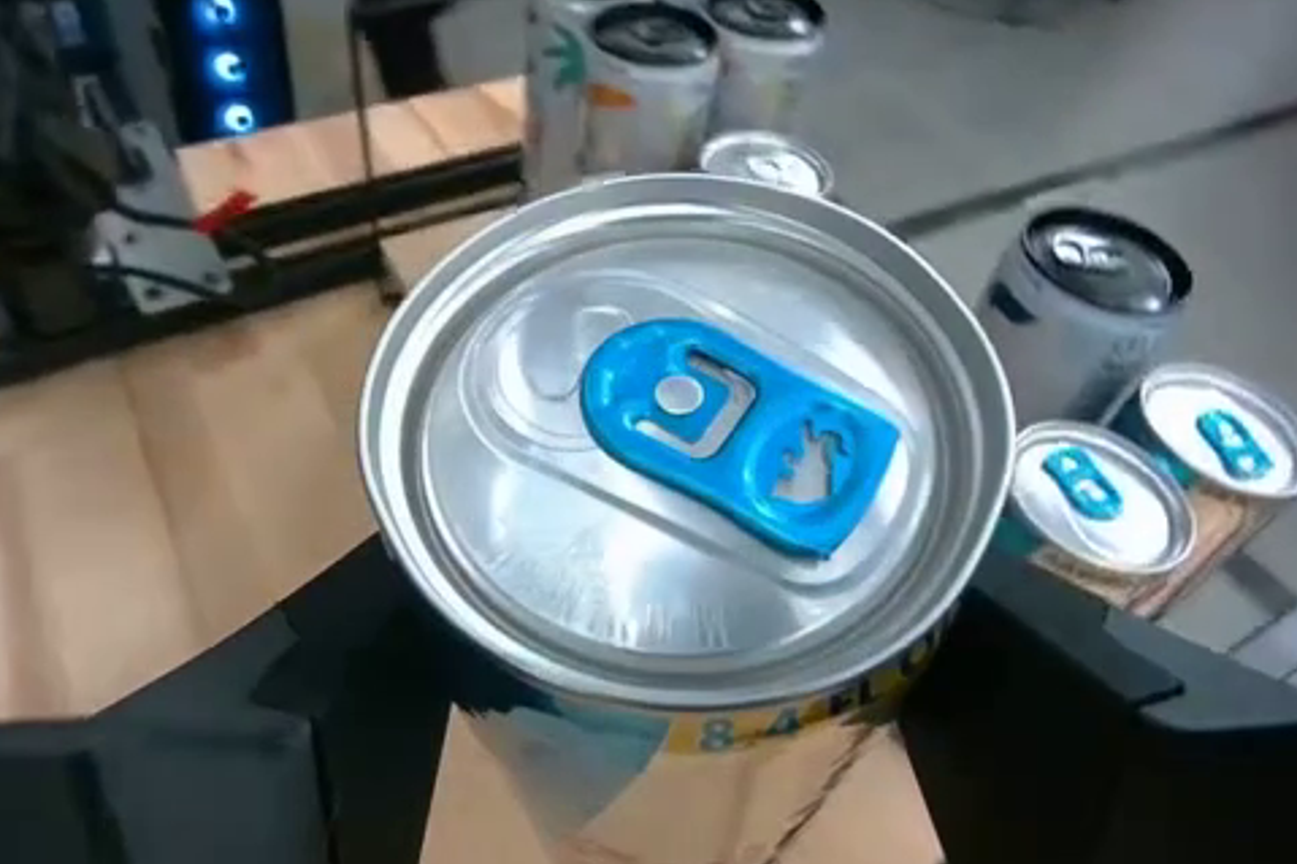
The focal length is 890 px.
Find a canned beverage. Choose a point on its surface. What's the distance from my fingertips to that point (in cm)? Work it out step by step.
Where the fingertips would meet: pixel (682, 540), depth ≈ 10.9 cm
Canned beverage: pixel (691, 464), depth ≈ 6.6 cm
Ahead = object depth − fingertip depth = 6.6 − 10.9 = -4.3 cm
Right of the fingertips ≈ -0.3 cm
Down from the fingertips ≈ -1.3 cm
Distance = √(ahead² + right² + down²) = √((-4.3)² + (-0.3)² + (-1.3)²) = 4.5 cm
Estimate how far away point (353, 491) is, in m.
0.437
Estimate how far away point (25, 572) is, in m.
0.393
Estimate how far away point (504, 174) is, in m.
0.606
